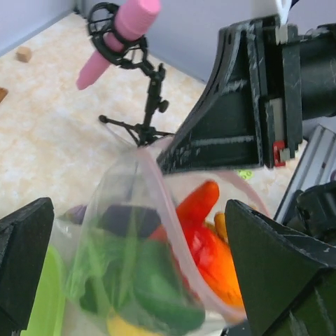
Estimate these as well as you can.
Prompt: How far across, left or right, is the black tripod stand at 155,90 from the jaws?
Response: 2.8 centimetres right, approximately.

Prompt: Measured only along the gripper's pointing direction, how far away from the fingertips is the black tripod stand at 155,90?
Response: Roughly 31.4 centimetres.

